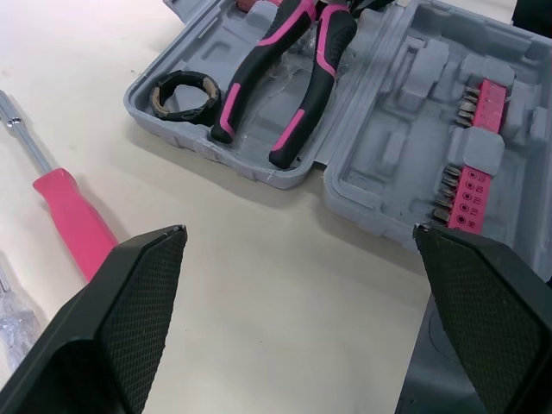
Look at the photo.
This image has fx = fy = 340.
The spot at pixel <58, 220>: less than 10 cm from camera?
Nope
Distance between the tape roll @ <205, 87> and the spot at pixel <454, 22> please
19.6 cm
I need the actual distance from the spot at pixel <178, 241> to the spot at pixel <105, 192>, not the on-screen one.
13.9 cm
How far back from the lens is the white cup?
This photo doesn't show any white cup.
